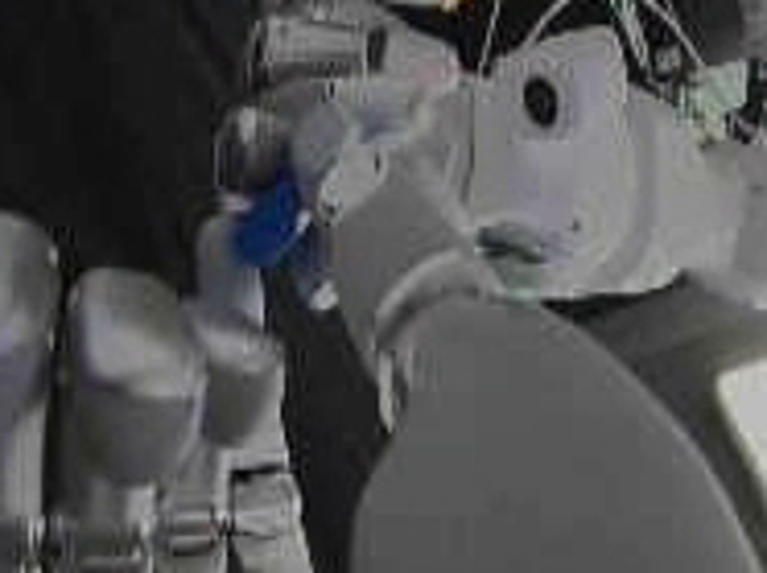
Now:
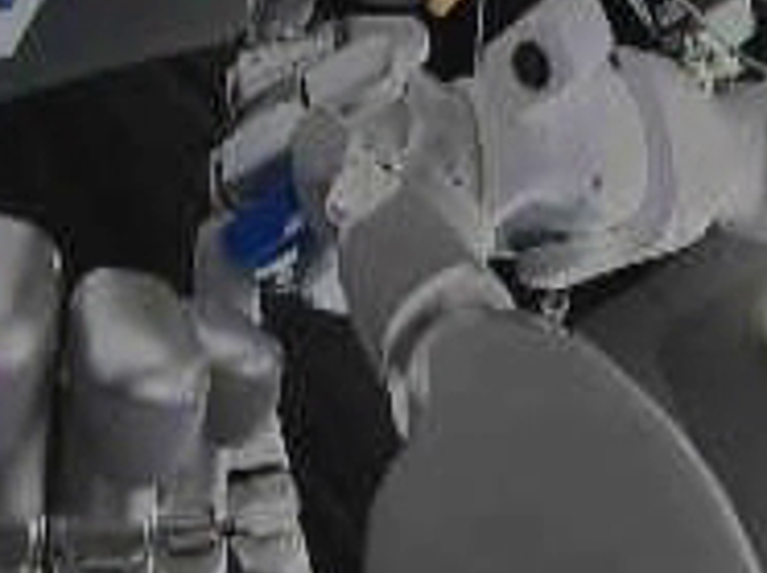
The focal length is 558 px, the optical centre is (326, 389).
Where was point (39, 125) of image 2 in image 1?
[26, 16]
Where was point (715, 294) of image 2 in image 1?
[670, 345]
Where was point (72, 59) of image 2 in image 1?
out of view
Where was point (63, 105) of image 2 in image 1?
[55, 1]
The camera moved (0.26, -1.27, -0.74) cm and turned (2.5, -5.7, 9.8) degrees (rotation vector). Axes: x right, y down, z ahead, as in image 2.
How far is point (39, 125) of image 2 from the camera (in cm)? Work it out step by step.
In image 1: (26, 16)
Lens distortion: too large to triangulate
Estimated depth ~ 84.2 cm
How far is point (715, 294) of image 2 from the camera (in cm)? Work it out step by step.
In image 1: (670, 345)
Lens distortion: too large to triangulate
Estimated depth ~ 210.8 cm
